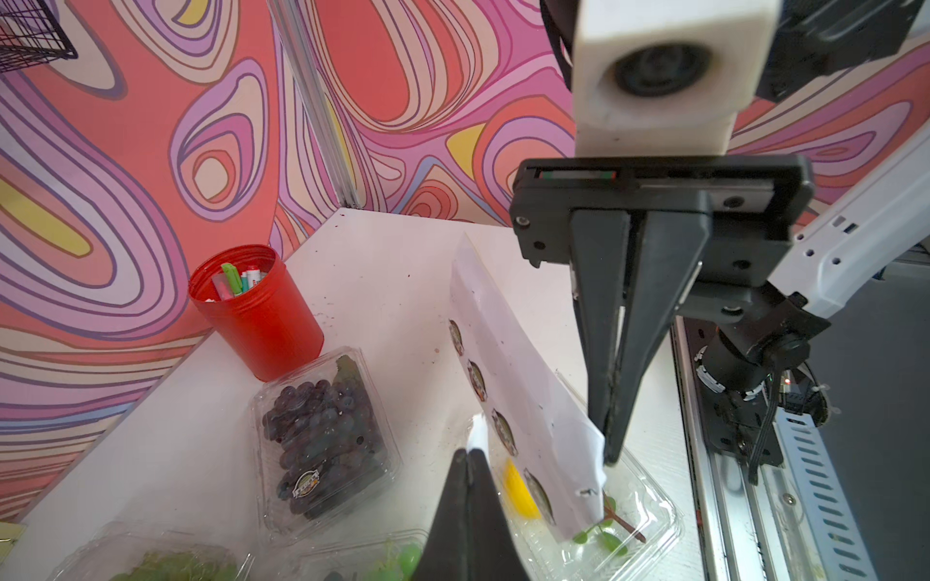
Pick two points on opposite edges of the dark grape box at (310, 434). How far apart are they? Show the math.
True span ≈ 16.8 cm
Opposite edges: (286, 374), (341, 512)
Span in pixels = √((341 - 286)² + (512 - 374)²) = 149 px
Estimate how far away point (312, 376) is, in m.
0.405
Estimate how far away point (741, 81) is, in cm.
6.8
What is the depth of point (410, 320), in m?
0.532
